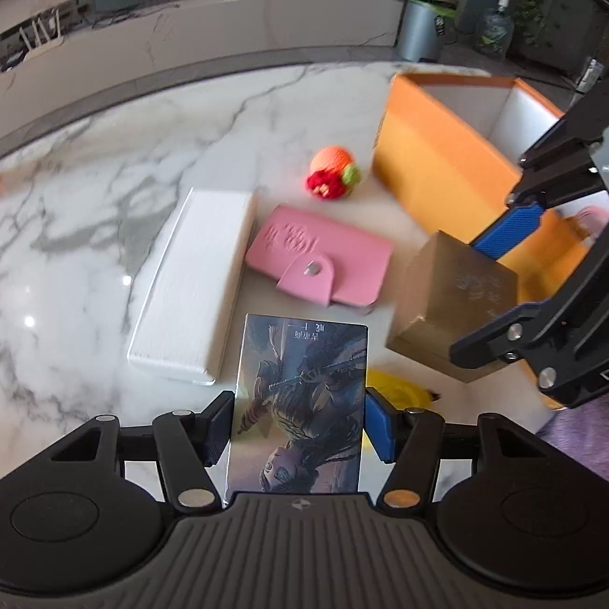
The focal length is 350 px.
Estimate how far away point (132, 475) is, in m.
0.19
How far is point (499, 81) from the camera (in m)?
0.28
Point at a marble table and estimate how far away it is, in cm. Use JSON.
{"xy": [79, 225], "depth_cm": 27.9}
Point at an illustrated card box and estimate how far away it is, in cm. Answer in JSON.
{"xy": [300, 407], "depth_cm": 12.4}
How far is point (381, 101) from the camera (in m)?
0.40
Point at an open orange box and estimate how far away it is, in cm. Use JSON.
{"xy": [435, 173], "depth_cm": 24.8}
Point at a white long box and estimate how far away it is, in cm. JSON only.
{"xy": [194, 281], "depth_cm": 22.0}
